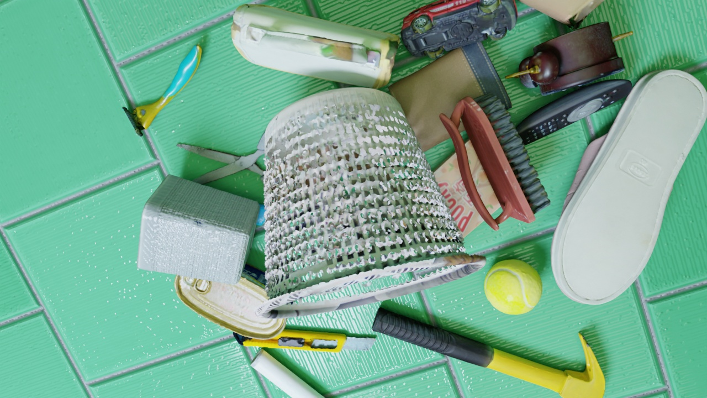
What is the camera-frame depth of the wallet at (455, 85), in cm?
57.4
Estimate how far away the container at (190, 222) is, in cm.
59.3
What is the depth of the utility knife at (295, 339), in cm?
66.9
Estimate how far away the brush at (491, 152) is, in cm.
54.1
